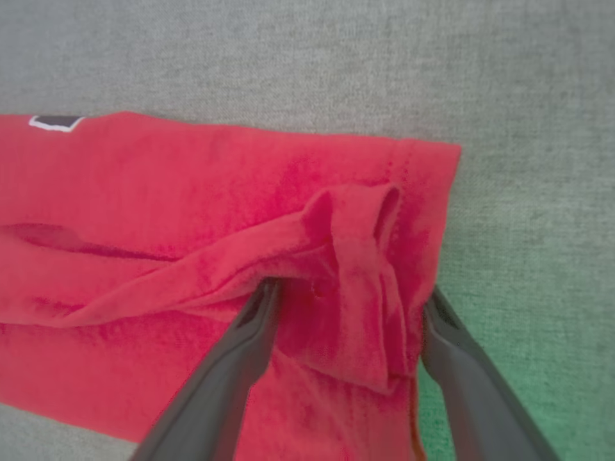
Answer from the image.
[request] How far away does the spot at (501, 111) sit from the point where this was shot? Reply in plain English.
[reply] 97 millimeters from the camera.
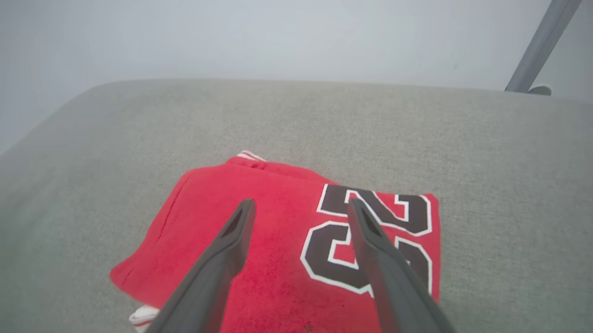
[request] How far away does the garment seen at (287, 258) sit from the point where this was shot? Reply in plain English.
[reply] 153 millimeters from the camera.
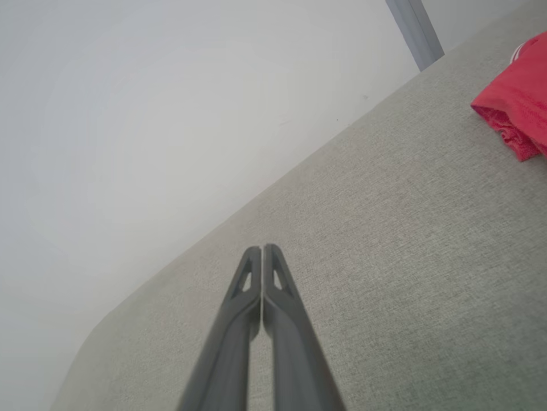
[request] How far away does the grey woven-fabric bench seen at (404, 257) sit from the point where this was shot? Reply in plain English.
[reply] 210 millimeters from the camera.
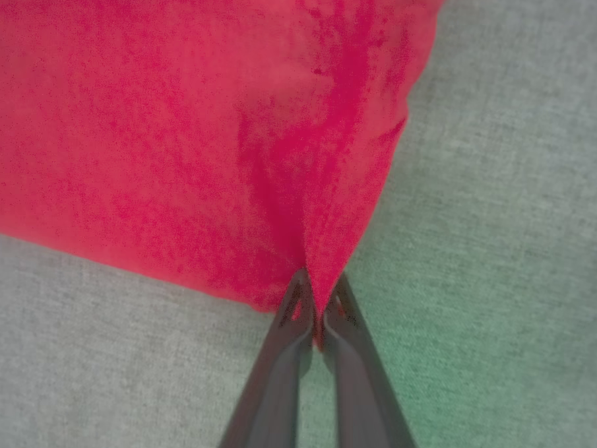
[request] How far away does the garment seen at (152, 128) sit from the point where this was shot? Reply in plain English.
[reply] 99 millimeters from the camera.
